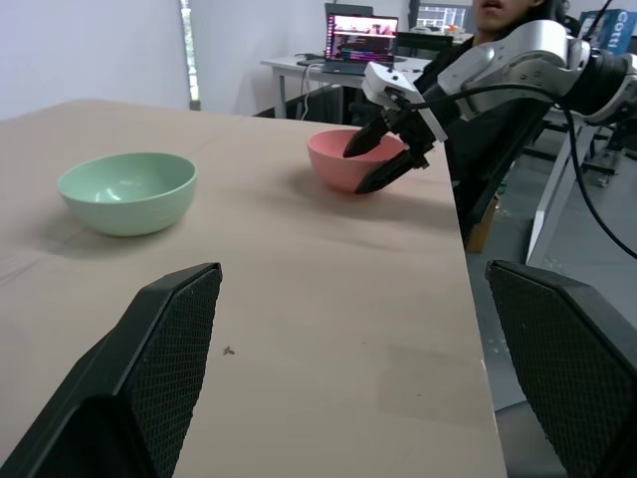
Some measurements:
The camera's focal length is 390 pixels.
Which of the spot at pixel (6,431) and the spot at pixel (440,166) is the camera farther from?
the spot at pixel (440,166)
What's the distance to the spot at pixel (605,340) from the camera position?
0.063 m
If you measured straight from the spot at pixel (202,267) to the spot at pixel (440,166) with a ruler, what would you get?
0.574 m
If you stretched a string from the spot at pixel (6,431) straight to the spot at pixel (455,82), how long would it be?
0.451 m
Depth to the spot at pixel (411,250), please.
0.395 m
